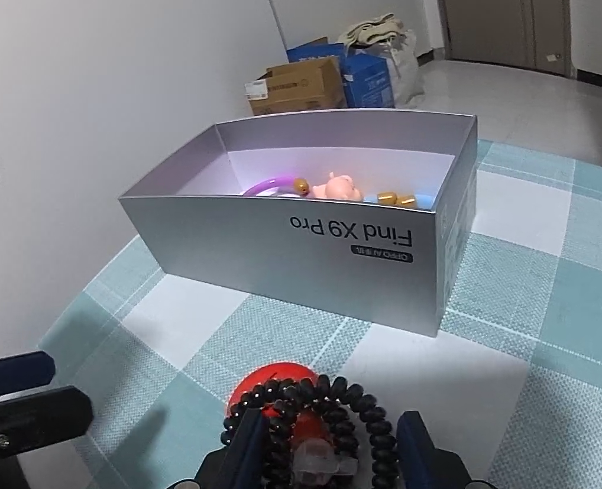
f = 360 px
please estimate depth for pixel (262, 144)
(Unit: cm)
24.8 centimetres or so.
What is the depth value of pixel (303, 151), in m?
Depth: 0.234 metres.
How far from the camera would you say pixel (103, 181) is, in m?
It's roughly 0.878 metres from the lens.
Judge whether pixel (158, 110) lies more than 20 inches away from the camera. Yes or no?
yes
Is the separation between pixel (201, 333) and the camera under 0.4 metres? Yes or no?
yes
